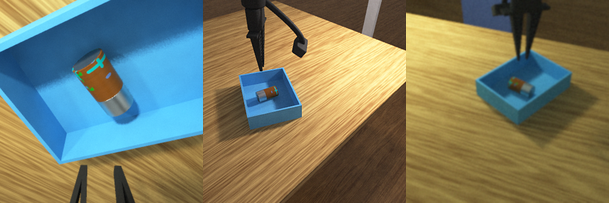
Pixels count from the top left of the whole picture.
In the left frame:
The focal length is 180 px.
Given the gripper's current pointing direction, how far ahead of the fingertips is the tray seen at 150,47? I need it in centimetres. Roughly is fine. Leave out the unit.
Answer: 10
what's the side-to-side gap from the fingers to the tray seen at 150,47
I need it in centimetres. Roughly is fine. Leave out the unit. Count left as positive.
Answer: -5
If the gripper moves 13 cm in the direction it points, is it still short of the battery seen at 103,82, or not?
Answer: Nope
